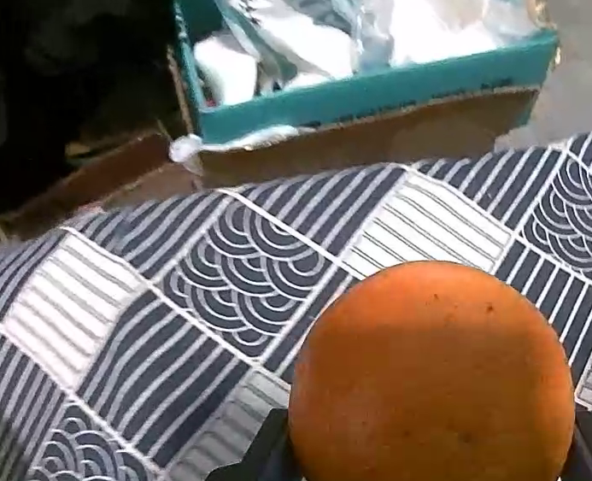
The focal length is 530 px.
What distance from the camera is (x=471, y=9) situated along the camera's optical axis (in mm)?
456

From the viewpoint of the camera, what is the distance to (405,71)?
0.418 meters

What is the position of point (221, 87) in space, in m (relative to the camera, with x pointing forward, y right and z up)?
(0.479, -0.075, 0.143)

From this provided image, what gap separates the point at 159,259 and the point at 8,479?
151 millimetres

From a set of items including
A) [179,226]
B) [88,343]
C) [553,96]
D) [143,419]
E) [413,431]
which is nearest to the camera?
[413,431]

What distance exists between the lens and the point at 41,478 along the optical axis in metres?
0.226

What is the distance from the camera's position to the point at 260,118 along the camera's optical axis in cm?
42.0

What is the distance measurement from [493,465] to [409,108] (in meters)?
0.404

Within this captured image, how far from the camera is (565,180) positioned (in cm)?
29.5

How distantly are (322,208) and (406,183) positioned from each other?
51mm

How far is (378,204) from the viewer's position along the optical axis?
0.962 feet

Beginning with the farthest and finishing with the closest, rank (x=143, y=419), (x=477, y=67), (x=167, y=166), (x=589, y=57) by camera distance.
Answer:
(x=589, y=57), (x=167, y=166), (x=477, y=67), (x=143, y=419)

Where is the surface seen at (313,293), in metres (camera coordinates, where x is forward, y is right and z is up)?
(0.278, 0.009, -0.028)

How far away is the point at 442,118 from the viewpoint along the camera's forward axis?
0.473 meters

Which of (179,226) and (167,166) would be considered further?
(167,166)

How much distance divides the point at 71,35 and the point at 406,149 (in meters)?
0.375

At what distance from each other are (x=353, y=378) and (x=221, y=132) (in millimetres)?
357

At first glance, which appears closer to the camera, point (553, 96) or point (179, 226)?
point (179, 226)

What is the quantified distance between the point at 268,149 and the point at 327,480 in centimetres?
37.5

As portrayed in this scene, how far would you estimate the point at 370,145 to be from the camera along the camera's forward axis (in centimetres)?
47.5

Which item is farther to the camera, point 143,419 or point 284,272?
point 284,272

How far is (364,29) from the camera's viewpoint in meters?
0.463

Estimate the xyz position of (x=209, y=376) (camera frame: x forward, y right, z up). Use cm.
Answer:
(24.9, -4.4, -6.5)
